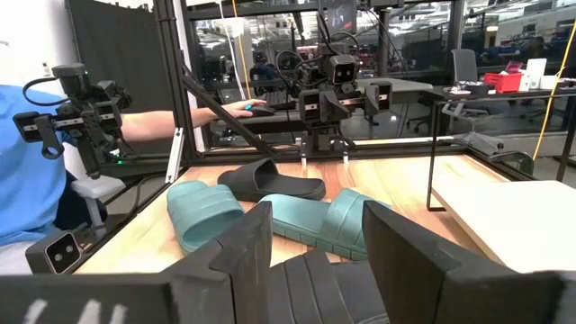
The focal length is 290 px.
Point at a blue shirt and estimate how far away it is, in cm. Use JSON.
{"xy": [27, 175], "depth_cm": 52.1}
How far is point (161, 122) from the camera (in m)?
0.77
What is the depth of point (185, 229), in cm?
39.4
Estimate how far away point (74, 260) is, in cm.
39.0
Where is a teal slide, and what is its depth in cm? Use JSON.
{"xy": [204, 208], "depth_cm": 41.5}
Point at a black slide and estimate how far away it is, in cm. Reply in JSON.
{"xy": [255, 181], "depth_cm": 54.8}
